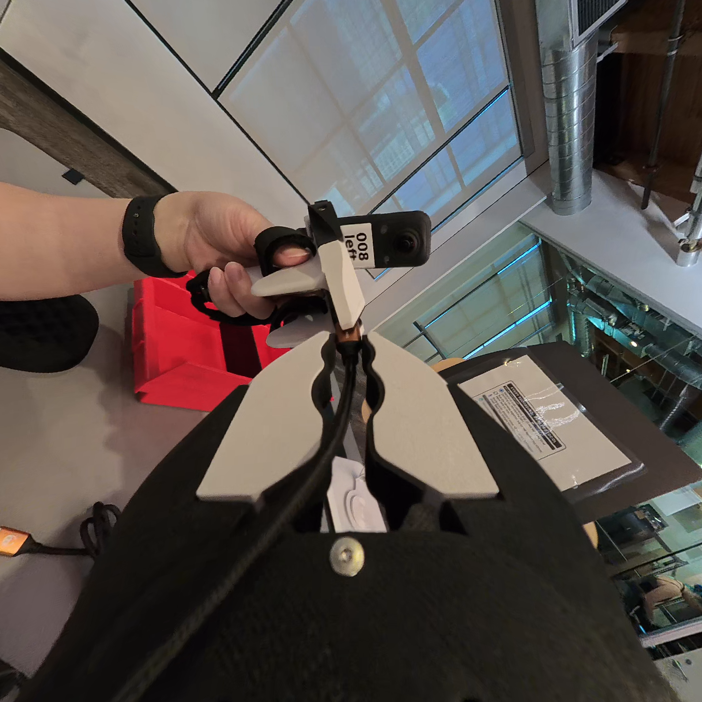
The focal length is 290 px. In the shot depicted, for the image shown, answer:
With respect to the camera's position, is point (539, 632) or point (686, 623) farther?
point (686, 623)

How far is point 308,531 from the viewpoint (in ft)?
1.140

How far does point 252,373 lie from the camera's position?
45.8 centimetres

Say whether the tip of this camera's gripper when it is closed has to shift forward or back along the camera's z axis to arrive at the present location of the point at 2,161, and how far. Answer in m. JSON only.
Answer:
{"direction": "forward", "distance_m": 0.268}

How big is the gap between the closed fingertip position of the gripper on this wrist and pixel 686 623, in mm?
4086

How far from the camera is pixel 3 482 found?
0.235 metres

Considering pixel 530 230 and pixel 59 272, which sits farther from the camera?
pixel 530 230

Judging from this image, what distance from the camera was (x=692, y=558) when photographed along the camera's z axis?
3.406 m

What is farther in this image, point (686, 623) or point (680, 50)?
point (686, 623)

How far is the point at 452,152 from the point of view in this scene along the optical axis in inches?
115.68

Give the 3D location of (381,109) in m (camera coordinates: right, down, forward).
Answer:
(0.257, -2.056, 2.508)

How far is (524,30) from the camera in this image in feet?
7.698

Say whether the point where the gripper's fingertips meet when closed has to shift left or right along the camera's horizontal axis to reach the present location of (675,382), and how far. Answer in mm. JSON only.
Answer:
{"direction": "right", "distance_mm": 4185}

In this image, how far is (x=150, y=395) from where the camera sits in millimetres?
353

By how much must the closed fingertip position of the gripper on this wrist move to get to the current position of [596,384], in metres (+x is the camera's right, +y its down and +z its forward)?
(0.433, 0.066, 0.374)

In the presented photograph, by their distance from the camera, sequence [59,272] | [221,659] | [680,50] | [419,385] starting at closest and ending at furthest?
[221,659] → [419,385] → [59,272] → [680,50]

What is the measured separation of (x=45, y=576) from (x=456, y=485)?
33.0cm

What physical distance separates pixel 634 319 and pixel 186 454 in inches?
169.44

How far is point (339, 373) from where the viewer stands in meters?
2.868

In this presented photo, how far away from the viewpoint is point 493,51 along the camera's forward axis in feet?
8.037

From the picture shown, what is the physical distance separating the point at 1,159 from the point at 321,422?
25.67 inches

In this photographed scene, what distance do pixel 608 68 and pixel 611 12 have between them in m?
0.947

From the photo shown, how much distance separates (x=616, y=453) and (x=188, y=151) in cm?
298.1

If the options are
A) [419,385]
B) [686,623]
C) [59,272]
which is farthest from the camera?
[686,623]

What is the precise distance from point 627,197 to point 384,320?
2.531 metres

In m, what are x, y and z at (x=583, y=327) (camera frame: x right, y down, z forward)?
(3.659, -0.377, 4.631)

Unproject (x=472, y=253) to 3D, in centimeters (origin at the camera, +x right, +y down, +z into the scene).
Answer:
(137.4, -109.4, 331.9)
